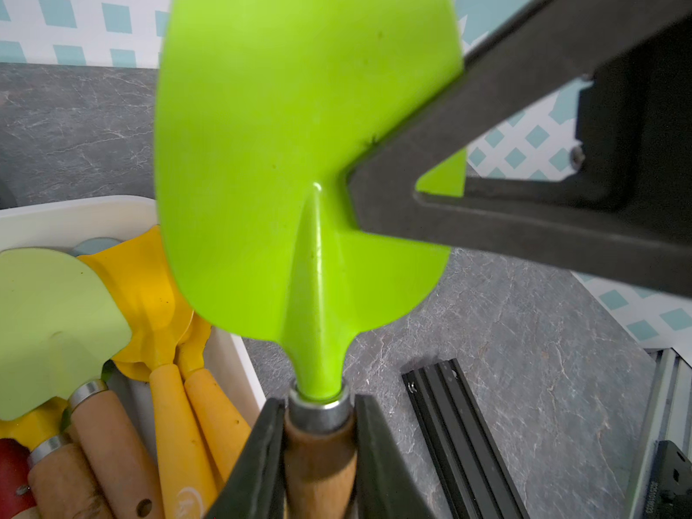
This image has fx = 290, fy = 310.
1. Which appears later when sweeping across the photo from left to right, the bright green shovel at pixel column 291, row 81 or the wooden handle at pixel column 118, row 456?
The bright green shovel.
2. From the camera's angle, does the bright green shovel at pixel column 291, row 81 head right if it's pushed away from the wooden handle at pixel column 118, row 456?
Yes.
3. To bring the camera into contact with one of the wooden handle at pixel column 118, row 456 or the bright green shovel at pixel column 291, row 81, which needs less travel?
The bright green shovel.
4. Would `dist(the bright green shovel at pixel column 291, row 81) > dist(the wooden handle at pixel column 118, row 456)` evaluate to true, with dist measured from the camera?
No.
